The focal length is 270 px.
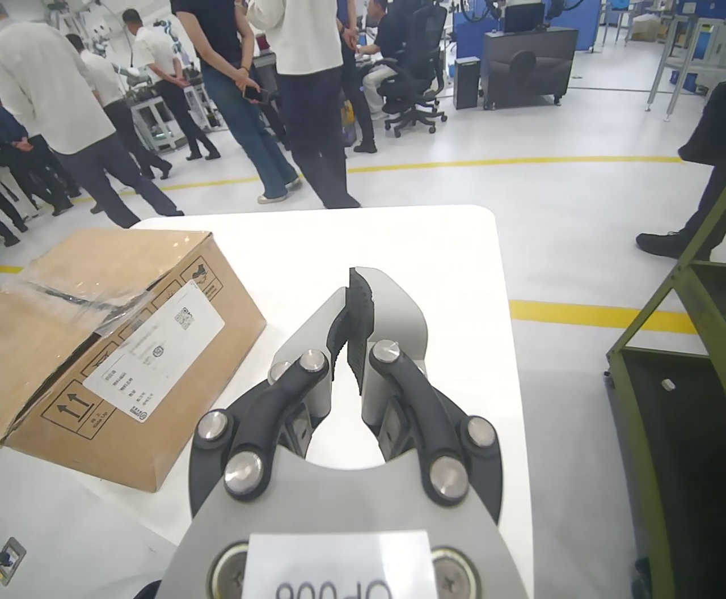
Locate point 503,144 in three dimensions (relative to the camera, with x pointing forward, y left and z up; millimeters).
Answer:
(2175, -1268, 1203)

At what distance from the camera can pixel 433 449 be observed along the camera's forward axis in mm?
61

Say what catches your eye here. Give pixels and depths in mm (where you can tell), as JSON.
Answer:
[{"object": "white shipping label", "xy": [152, 361], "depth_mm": 262}, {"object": "box", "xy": [113, 340], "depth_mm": 227}, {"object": "green metal cart", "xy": [669, 363]}]

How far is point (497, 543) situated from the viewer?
0.151ft

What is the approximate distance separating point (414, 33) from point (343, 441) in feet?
10.064

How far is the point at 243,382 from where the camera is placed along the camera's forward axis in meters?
0.354

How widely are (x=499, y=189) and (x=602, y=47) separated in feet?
17.262

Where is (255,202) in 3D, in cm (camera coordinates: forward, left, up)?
(221.7, 78.9, 70.8)

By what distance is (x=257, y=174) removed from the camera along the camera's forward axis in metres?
2.655

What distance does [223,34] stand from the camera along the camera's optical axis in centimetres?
142.3

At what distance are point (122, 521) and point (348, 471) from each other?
1178mm

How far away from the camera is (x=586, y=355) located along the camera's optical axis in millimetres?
897

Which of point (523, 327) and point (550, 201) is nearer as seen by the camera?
point (523, 327)

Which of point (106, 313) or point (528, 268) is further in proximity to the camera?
point (528, 268)

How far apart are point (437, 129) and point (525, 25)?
4.701 ft

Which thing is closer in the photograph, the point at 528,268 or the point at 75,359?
the point at 75,359

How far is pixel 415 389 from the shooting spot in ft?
0.247

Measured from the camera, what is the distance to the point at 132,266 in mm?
281
